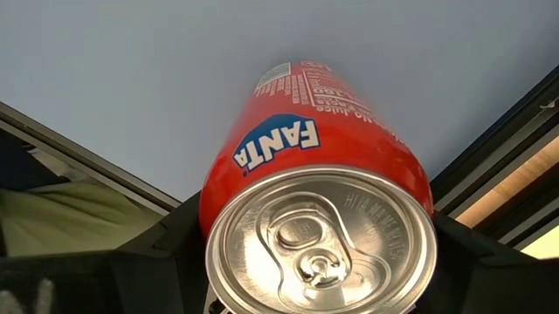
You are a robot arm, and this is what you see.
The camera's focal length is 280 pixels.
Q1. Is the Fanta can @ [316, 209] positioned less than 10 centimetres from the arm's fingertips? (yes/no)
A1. Yes.

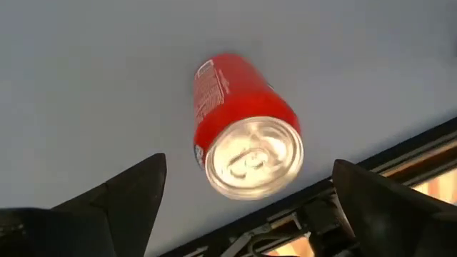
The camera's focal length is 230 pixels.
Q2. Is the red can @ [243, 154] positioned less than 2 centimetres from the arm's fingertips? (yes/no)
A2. Yes.

